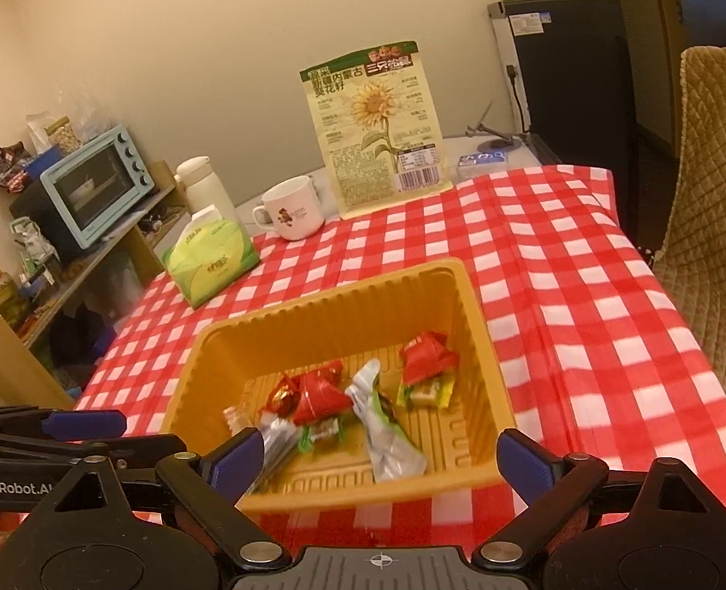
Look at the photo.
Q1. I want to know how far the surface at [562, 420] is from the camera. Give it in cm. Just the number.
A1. 26.5

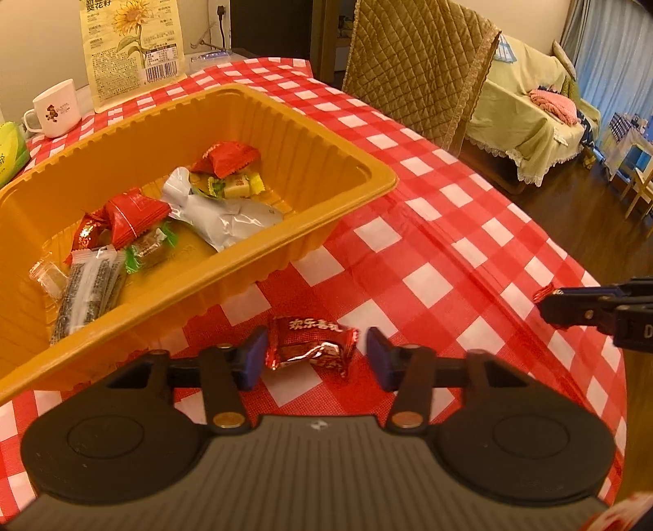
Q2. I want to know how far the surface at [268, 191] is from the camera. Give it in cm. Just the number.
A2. 25.7

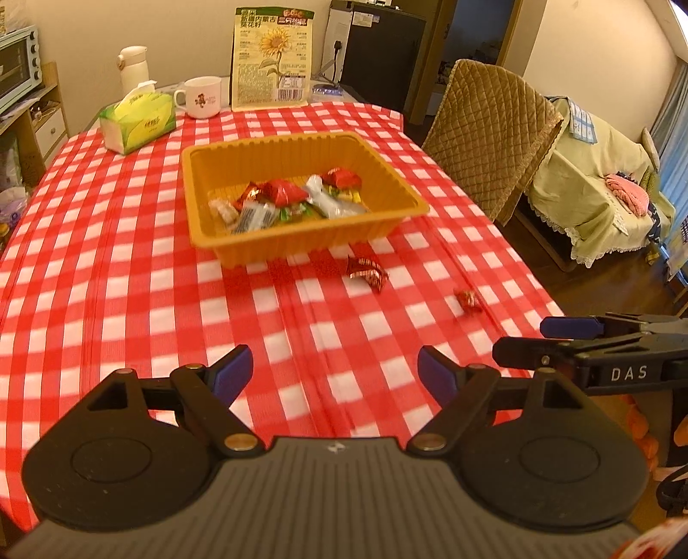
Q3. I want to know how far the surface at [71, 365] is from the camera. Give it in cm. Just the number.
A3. 23.2

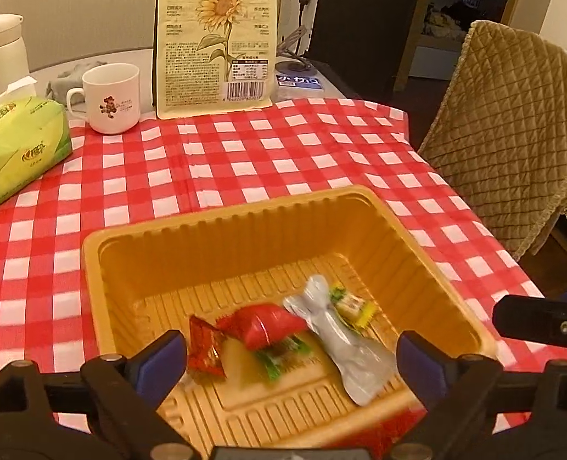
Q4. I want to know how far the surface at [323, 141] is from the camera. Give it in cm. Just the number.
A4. 59.2

